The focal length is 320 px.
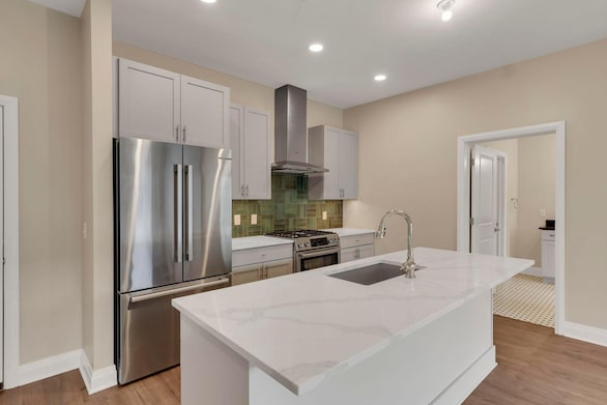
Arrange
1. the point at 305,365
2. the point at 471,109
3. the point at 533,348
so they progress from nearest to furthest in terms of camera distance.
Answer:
1. the point at 305,365
2. the point at 533,348
3. the point at 471,109

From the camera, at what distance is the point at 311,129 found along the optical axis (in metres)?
4.55

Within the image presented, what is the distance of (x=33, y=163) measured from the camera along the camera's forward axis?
93.8 inches

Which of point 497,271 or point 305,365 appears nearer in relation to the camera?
point 305,365

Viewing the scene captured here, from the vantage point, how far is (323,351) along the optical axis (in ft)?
3.14

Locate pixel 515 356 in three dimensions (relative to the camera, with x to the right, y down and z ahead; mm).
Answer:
(1796, 1307, 2663)

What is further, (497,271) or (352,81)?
(352,81)

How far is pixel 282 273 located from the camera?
3.40 metres

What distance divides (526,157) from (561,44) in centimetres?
315

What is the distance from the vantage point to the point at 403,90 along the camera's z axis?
4213 mm

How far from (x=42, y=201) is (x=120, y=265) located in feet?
2.73

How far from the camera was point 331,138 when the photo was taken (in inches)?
178

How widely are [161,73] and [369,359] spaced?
2.64m

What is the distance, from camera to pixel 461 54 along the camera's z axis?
3.14 m

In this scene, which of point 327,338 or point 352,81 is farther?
point 352,81

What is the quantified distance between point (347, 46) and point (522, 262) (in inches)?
92.6

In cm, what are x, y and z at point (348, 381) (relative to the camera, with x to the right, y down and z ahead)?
(20, 78, 138)

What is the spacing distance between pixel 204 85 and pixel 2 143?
5.03 ft

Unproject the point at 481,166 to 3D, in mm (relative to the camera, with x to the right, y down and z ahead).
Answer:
(2302, -469, 4074)

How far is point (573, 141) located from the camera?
9.82 ft

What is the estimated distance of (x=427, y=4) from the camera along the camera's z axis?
7.68 ft

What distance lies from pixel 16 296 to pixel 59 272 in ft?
0.93

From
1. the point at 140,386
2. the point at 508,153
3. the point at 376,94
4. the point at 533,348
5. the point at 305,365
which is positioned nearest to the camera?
the point at 305,365
